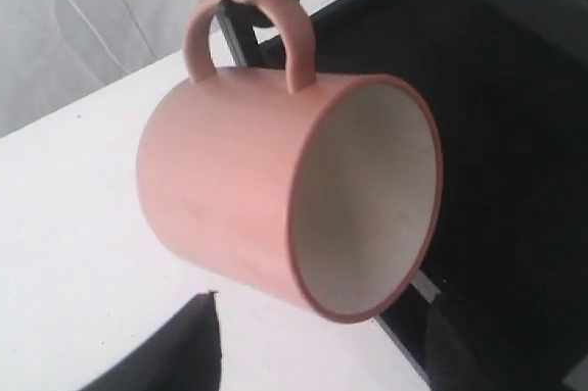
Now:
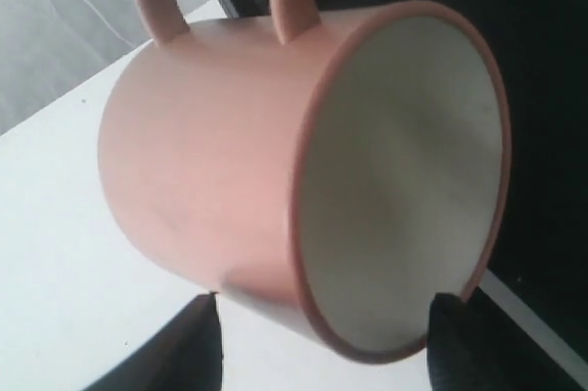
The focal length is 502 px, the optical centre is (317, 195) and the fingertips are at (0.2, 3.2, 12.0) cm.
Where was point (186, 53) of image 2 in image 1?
[215, 92]
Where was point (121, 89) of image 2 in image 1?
[162, 112]
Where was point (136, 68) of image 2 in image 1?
[175, 98]
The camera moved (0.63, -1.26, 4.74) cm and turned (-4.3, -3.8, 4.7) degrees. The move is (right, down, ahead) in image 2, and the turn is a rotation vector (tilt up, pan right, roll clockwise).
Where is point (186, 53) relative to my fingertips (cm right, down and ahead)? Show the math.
In image 1: (215, 92)
Lens distortion: small
Without the rotation = (215, 92) rotated by (4.3, 3.8, -4.7) degrees = (238, 61)
Parallax in x = 238 − 186 = 52 px
Pixels from centre = 238 − 317 = -79 px
Depth = (focal length × move right − pixels from centre × move ahead) ÷ parallax = (502 × 0.63 − (-79) × 4.74) ÷ 52 = (316.26 − (-374.46)) ÷ 52 = 690.72 ÷ 52 = 13.3 cm
Right of the camera = (x − centre x) × depth ÷ focal length = (186 − 317) × 13.3 ÷ 502 = -3.5 cm
Down from the camera = (y − centre y) × depth ÷ focal length = (53 − 195) × 13.3 ÷ 502 = -3.8 cm
From the fingertips = (right, down, depth) − fingertips = (-3.5, -3.8, 13.3) − (0.2, 3.2, 12.0) = (-3.7, -7.0, 1.3) cm
Would closing now pinch that exact spot? no
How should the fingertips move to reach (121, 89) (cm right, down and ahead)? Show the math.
In image 1: (162, 112)
Lens distortion: small
Without the rotation = (162, 112) rotated by (4.3, 3.8, -4.7) degrees = (188, 86)
Parallax in x = 188 − 121 = 67 px
Pixels from centre = 188 − 317 = -129 px
Depth = (focal length × move right − pixels from centre × move ahead) ÷ parallax = (502 × 0.63 − (-129) × 4.74) ÷ 67 = (316.26 − (-611.46)) ÷ 67 = 927.72 ÷ 67 = 13.8 cm
Right of the camera = (x − centre x) × depth ÷ focal length = (121 − 317) × 13.8 ÷ 502 = -5.4 cm
Down from the camera = (y − centre y) × depth ÷ focal length = (89 − 195) × 13.8 ÷ 502 = -2.9 cm
From the fingertips = (right, down, depth) − fingertips = (-5.4, -2.9, 13.8) − (0.2, 3.2, 12.0) = (-5.6, -6.1, 1.8) cm
Would closing now pinch that exact spot? no
